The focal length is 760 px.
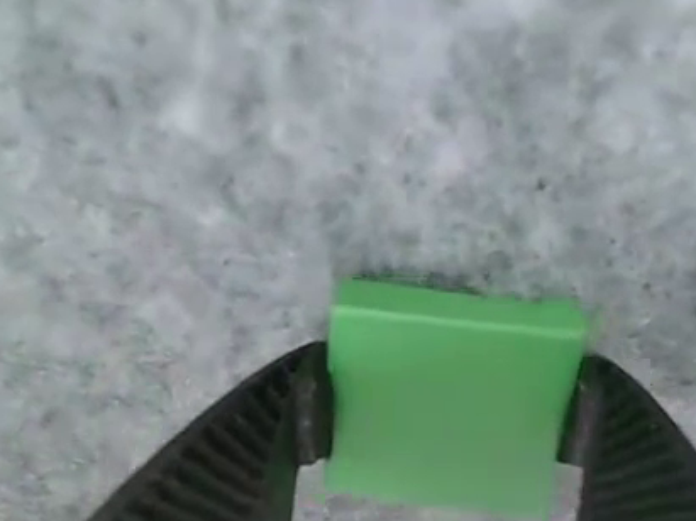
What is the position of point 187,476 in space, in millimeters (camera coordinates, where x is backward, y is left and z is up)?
(-98, 20, -27)

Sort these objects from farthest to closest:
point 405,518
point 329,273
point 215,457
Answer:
point 405,518, point 329,273, point 215,457

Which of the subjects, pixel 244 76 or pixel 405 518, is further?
pixel 405 518

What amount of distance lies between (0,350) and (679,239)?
0.373 ft

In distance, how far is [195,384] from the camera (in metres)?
0.14

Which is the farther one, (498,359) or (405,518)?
(405,518)

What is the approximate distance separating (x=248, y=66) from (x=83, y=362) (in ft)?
0.20

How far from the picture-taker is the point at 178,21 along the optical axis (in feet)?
0.35

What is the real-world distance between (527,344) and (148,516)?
2.20 inches

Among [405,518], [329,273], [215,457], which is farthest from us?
[405,518]

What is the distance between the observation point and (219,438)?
105mm

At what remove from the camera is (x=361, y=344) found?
11.5cm

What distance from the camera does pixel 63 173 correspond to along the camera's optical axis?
0.12 meters

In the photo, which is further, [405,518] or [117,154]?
[405,518]

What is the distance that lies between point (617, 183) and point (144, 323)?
0.08 meters

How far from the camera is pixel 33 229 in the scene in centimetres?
12.5

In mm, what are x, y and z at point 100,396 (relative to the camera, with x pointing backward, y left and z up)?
(-140, 43, -24)

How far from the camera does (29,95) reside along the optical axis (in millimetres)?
114

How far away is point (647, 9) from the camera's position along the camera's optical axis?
0.316 feet

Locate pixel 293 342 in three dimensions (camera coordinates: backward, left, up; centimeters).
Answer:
(-12.9, 0.9, -1.4)

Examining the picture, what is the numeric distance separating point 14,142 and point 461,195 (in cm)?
6.6

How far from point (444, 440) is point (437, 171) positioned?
43mm

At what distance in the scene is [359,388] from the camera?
0.388 feet
